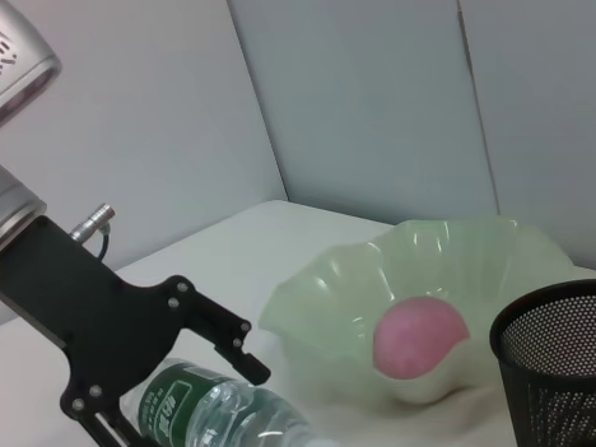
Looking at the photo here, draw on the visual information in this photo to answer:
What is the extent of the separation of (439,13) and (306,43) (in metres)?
0.219

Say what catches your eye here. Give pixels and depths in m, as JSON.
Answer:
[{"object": "bottle", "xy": [238, 431], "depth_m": 0.443}]

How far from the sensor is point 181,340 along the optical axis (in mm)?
685

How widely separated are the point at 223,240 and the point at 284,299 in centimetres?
35.1

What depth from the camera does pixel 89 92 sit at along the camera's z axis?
86.1cm

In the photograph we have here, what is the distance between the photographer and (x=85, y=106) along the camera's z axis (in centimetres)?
86.1

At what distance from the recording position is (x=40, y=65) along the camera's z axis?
1.197 feet

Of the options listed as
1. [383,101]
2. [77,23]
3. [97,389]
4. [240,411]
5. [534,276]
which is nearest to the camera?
[97,389]

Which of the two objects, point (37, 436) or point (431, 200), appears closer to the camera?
point (37, 436)

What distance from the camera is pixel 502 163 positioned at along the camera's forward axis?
642mm

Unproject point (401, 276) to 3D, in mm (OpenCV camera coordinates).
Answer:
(84, 44, 622)

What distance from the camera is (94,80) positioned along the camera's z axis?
86.1 cm

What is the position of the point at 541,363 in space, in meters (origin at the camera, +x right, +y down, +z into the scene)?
(0.122, 0.070, 0.381)

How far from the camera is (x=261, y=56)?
911 millimetres

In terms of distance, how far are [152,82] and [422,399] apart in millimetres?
554

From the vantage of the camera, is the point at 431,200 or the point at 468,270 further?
the point at 431,200

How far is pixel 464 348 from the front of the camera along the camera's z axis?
1.428 feet

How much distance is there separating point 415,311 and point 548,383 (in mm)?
177
